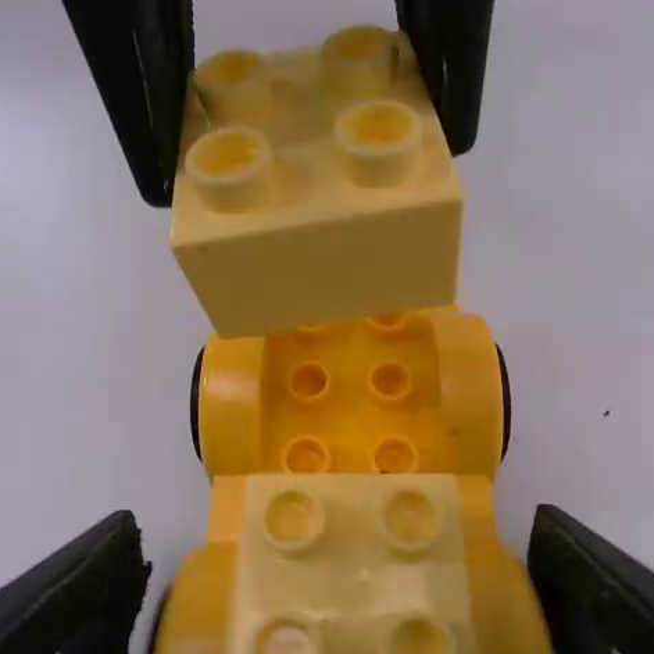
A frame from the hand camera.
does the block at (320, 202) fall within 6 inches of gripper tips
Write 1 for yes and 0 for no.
1

